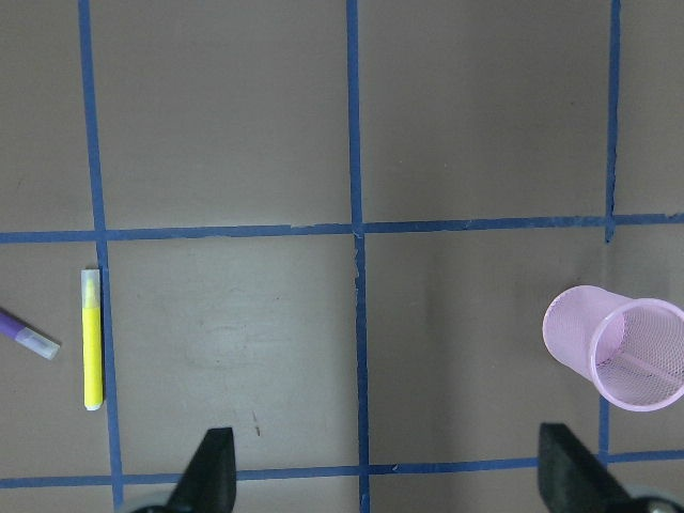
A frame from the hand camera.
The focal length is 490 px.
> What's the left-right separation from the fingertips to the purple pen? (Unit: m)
Looks like 0.323m to the left.
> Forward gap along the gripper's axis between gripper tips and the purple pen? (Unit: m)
0.298m in the pointing direction.
